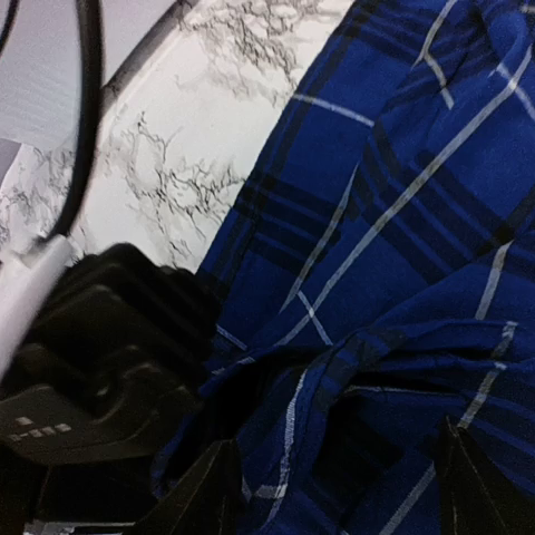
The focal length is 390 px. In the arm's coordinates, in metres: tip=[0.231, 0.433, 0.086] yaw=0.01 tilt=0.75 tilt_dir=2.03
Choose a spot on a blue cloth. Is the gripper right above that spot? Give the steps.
Blue cloth: at (457, 227)
Spot straight below the gripper: (370, 428)
Offset right in the image ≈ 0.034 m
Offset up in the image ≈ 0.076 m
Image right, in the arm's axes = (cos(yaw), sin(yaw)) = (cos(0.01), sin(0.01)) = (1.000, 0.010)
Image up, in the arm's axes = (-sin(yaw), cos(yaw)) = (-0.010, 1.000)
Move = offset right * image right + offset up * image up = 0.034 * (1.000, 0.010) + 0.076 * (-0.010, 1.000) = (0.033, 0.076) m
Goal = tip + move = (0.231, 0.433) + (0.033, 0.076) = (0.264, 0.509) m
Distance to move = sqrt(0.033^2 + 0.076^2) = 0.083 m
Lined up (within 0.02 m)? 0.083 >= 0.02, so no
